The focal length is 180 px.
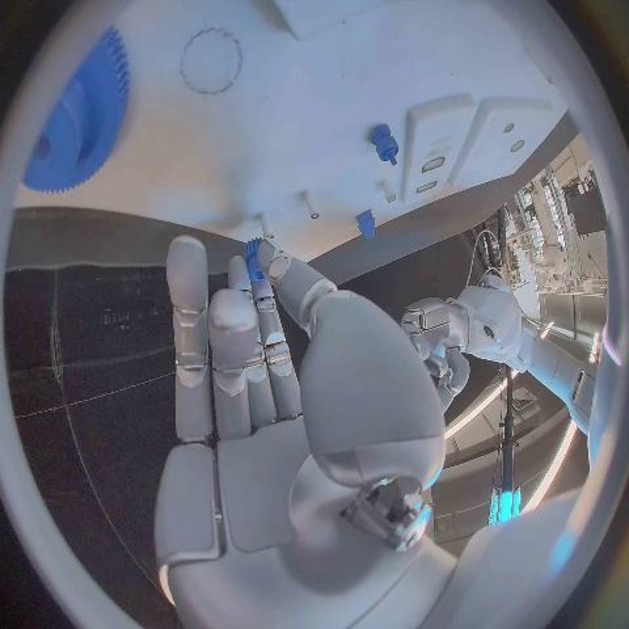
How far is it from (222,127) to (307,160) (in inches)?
2.29

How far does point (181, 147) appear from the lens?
0.058m

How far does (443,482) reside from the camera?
5.813 feet

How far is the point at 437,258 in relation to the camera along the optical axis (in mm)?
557

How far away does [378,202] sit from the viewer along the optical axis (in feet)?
0.584

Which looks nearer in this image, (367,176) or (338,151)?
(338,151)

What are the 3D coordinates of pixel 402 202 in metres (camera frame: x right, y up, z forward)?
(0.114, 0.109, 0.182)

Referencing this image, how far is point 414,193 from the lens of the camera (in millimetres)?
158

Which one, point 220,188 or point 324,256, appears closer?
point 220,188

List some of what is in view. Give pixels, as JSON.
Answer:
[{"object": "blue toothed gear", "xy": [79, 110]}]

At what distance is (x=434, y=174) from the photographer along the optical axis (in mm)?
129

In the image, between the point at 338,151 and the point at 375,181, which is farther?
the point at 375,181

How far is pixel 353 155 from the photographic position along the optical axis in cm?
10.5

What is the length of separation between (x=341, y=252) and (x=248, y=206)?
8.75 inches

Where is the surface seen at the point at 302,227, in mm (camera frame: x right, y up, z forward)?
(-8, 77, 187)

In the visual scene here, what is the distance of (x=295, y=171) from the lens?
0.349 ft

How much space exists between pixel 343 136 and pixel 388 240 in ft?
0.931

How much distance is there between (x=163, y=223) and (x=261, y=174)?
77 mm
